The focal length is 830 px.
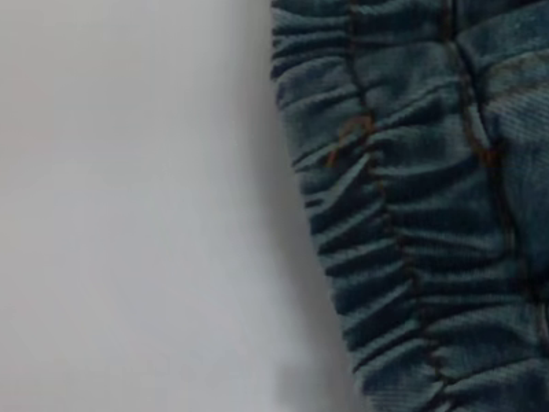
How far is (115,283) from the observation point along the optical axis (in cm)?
21.3

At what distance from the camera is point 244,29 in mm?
215

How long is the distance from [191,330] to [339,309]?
3.7 centimetres

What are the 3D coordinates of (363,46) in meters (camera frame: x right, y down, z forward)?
(0.023, -0.041, 0.211)

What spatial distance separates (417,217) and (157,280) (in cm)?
6.7

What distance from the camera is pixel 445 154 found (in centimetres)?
20.1

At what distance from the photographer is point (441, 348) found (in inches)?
8.10

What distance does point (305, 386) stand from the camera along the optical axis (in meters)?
0.21

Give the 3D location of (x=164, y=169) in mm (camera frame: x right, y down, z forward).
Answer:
(-28, -9, 214)

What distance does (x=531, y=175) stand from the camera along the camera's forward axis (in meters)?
0.19

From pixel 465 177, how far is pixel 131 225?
0.08 metres

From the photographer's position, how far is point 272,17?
0.21 m

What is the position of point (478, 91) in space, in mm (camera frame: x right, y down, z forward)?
(49, -27, 198)

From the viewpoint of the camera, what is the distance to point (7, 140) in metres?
0.22

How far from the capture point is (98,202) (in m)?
0.21

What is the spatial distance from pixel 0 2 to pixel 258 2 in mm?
67

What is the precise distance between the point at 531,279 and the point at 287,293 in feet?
0.20

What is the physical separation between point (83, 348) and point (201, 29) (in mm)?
86
